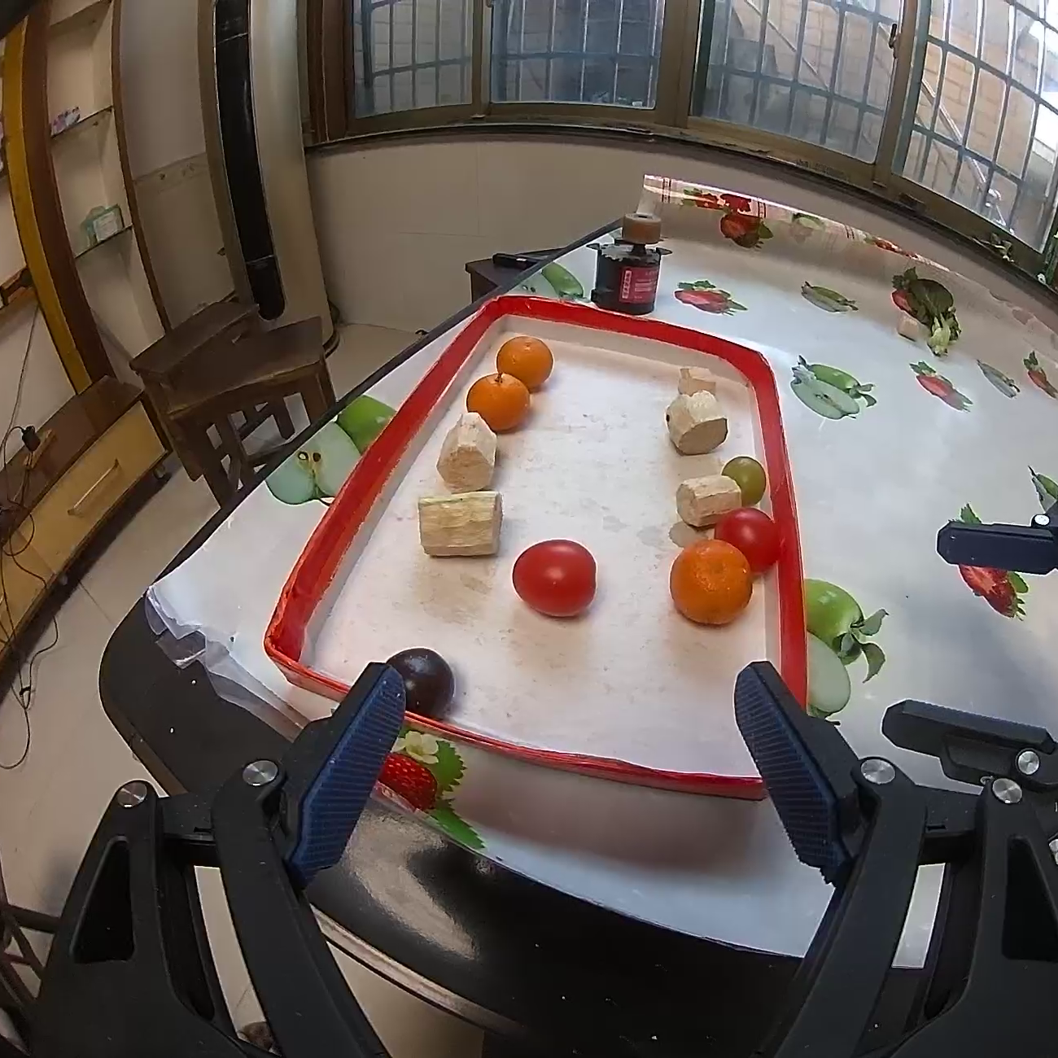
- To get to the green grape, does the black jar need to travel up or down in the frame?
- down
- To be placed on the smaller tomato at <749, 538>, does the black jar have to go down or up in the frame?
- down
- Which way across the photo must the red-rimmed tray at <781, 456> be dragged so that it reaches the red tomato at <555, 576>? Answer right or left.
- left
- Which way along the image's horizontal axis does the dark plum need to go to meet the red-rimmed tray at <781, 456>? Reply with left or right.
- right
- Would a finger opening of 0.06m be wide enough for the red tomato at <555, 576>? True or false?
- true
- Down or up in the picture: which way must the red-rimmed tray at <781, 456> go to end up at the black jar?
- up
